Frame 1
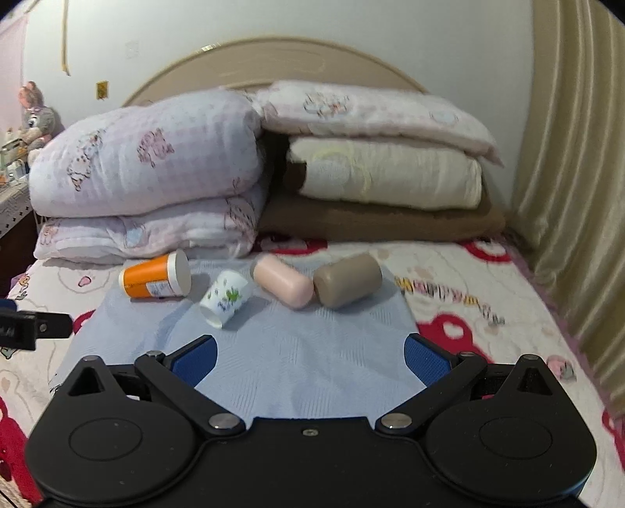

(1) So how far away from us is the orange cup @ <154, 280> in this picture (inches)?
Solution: 18.5 inches
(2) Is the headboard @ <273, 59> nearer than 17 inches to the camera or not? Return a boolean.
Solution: false
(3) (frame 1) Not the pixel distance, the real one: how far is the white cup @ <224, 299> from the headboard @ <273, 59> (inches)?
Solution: 33.2 inches
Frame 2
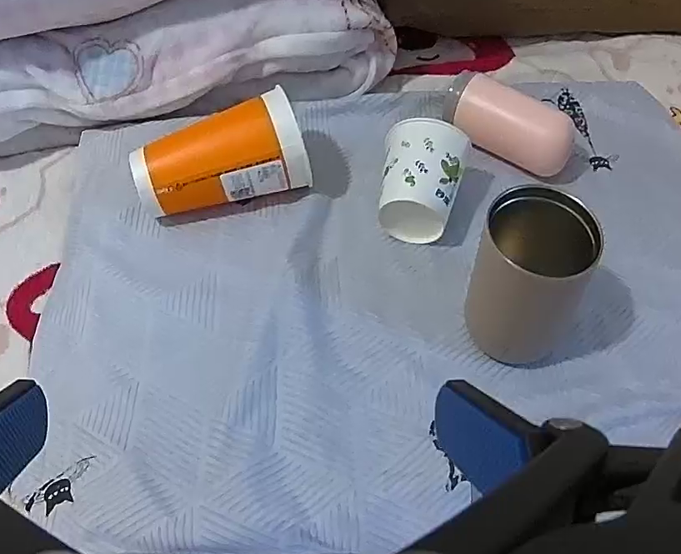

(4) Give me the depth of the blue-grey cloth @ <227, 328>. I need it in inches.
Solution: 17.1 inches
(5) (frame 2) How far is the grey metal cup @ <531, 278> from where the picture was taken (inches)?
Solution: 13.4 inches
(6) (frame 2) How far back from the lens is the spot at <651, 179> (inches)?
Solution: 20.9 inches
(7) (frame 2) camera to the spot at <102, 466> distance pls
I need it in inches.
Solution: 14.5 inches
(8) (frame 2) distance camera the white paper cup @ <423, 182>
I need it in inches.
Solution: 17.8 inches
